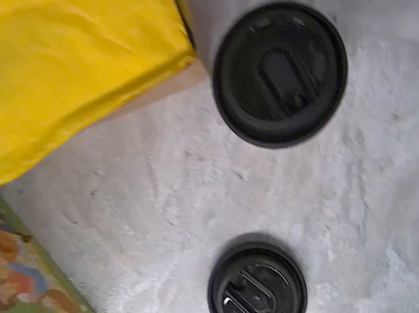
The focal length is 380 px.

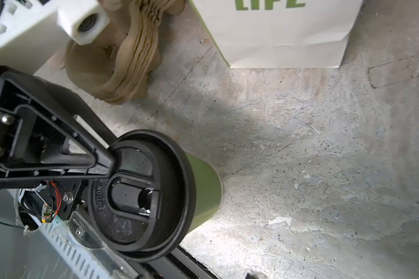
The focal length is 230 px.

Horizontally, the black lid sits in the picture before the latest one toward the right.
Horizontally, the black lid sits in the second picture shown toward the left.
